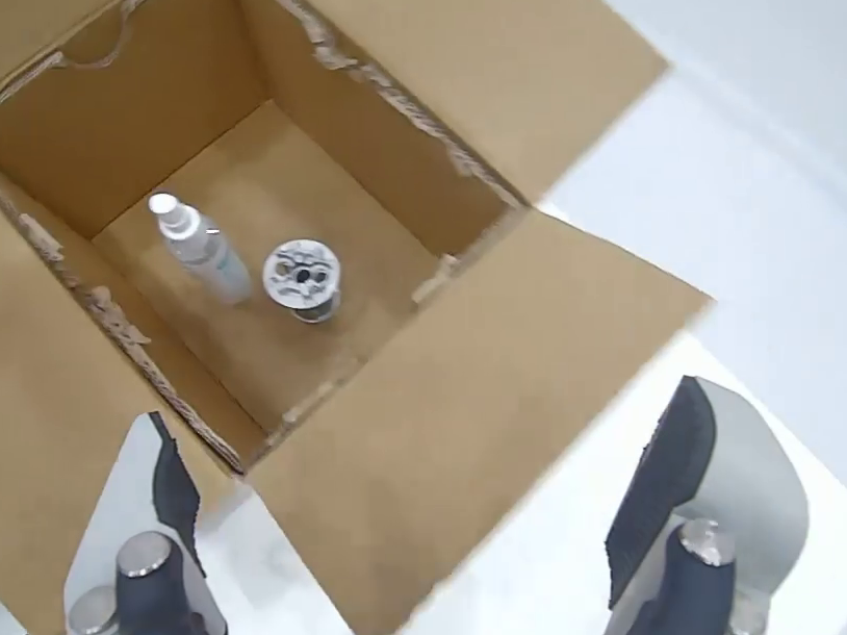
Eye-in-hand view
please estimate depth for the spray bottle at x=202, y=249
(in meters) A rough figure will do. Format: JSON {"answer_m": 0.35}
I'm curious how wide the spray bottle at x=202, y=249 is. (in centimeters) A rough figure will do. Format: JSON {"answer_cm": 4}
